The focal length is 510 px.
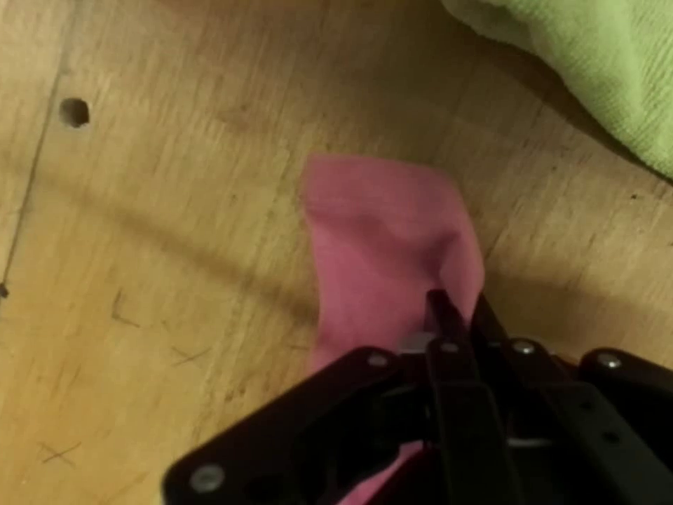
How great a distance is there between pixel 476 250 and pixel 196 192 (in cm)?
9.3

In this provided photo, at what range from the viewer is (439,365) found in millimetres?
118

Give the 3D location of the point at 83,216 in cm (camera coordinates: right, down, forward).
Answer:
(-8.5, -1.2, 17.9)

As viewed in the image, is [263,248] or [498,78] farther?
[263,248]

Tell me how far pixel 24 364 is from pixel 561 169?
200mm

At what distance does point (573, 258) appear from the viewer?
0.551 ft

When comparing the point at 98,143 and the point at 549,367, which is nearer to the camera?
the point at 549,367

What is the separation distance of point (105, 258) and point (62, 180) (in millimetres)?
29

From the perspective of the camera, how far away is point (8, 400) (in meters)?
0.198

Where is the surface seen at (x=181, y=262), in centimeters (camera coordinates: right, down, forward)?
(-5.3, 0.4, 18.0)

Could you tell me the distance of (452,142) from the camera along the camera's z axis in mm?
162

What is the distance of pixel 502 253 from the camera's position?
17.0cm

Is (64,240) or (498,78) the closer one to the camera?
(498,78)

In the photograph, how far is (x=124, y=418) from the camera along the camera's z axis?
19.4cm

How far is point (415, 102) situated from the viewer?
0.160 meters

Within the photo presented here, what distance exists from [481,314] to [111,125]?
13.1 centimetres

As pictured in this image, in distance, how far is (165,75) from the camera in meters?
0.165

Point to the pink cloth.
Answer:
[378,246]
